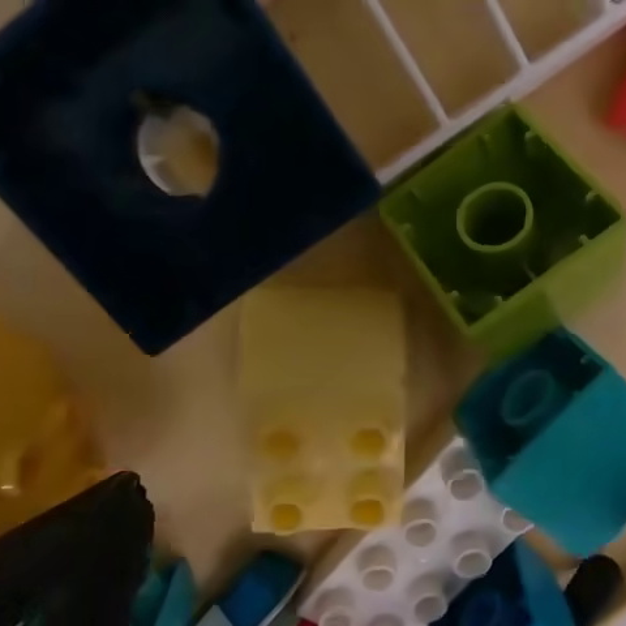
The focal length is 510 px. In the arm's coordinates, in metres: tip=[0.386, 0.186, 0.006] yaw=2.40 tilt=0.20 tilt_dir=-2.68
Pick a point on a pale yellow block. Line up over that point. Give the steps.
Pale yellow block: at (324, 406)
Where the gripper would land: (390, 478)
Gap right in the picture ≈ -0.012 m
Gap up in the picture ≈ 0.016 m
Picture right, in the arm's axes = (cos(yaw), sin(yaw)) = (cos(2.40), sin(2.40)) = (-0.737, 0.675)
Picture up, in the arm's axes = (-sin(yaw), cos(yaw)) = (-0.675, -0.737)
Move = gap right × picture right + gap up × picture up = -0.012 × (-0.737, 0.675) + 0.016 × (-0.675, -0.737) = (-0.002, -0.020) m
Goal = tip + move = (0.386, 0.186) + (-0.002, -0.020) = (0.384, 0.166) m
Distance to move = √((-0.002)² + (-0.020)²) = 0.02010 m
Lined up before moving (within 0.02 m)? 0.02010 ≥ 0.02, so no
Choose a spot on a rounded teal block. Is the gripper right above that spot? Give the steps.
Rounded teal block: at (569, 450)
Where the gripper would land: (390, 478)
Gap right in the picture ≈ 0.033 m
Gap up in the picture ≈ 0.010 m
Picture right, in the arm's axes = (cos(yaw), sin(yaw)) = (cos(2.40), sin(2.40)) = (-0.737, 0.675)
Picture up, in the arm's axes = (-sin(yaw), cos(yaw)) = (-0.675, -0.737)
Move = gap right × picture right + gap up × picture up = 0.033 × (-0.737, 0.675) + 0.010 × (-0.675, -0.737) = (-0.031, 0.015) m
Goal = tip + move = (0.386, 0.186) + (-0.031, 0.015) = (0.355, 0.201) m
Distance to move = √((-0.031)² + 0.015²) = 0.034 m
Lined up (within 0.02 m)? 0.034 ≥ 0.02, so no
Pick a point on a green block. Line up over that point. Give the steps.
Green block: at (504, 222)
Where the gripper would land: (390, 478)
Gap right in the picture ≈ 0.021 m
Gap up in the picture ≈ 0.051 m
Picture right, in the arm's axes = (cos(yaw), sin(yaw)) = (cos(2.40), sin(2.40)) = (-0.737, 0.675)
Picture up, in the arm's axes = (-sin(yaw), cos(yaw)) = (-0.675, -0.737)
Move = gap right × picture right + gap up × picture up = 0.021 × (-0.737, 0.675) + 0.051 × (-0.675, -0.737) = (-0.050, -0.023) m
Goal = tip + move = (0.386, 0.186) + (-0.050, -0.023) = (0.336, 0.163) m
Distance to move = √((-0.050)² + (-0.023)²) = 0.055 m
Lined up before moving (within 0.02 m)? 0.055 ≥ 0.02, so no
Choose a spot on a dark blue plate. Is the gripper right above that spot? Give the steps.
Dark blue plate: at (224, 274)
Where the gripper would land: (390, 478)
Gap right in the picture ≈ -0.021 m
Gap up in the picture ≈ 0.048 m
Picture right, in the arm's axes = (cos(yaw), sin(yaw)) = (cos(2.40), sin(2.40)) = (-0.737, 0.675)
Picture up, in the arm's axes = (-sin(yaw), cos(yaw)) = (-0.675, -0.737)
Move = gap right × picture right + gap up × picture up = -0.021 × (-0.737, 0.675) + 0.048 × (-0.675, -0.737) = (-0.017, -0.050) m
Goal = tip + move = (0.386, 0.186) + (-0.017, -0.050) = (0.369, 0.136) m
Distance to move = √((-0.017)² + (-0.050)²) = 0.053 m
Lined up (within 0.02 m)? 0.053 ≥ 0.02, so no
